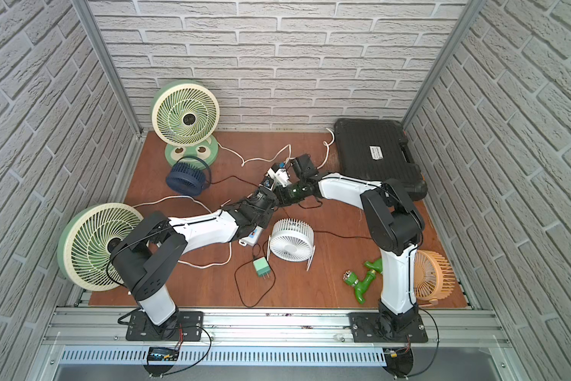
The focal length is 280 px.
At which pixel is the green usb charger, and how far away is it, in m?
(261, 262), 0.850 m
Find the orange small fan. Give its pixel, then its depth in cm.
(435, 278), 71.7 cm
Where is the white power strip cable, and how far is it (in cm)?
(326, 144), 112.8 cm
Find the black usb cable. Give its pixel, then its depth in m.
(253, 261), 0.850 m
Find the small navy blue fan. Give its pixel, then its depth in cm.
(183, 179), 92.2 cm
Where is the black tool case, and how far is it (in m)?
(375, 150), 1.066 m
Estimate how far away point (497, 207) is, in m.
0.77
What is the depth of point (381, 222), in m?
0.54
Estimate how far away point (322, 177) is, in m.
0.75
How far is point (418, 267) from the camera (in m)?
0.77
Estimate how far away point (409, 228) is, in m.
0.55
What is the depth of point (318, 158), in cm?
113.9
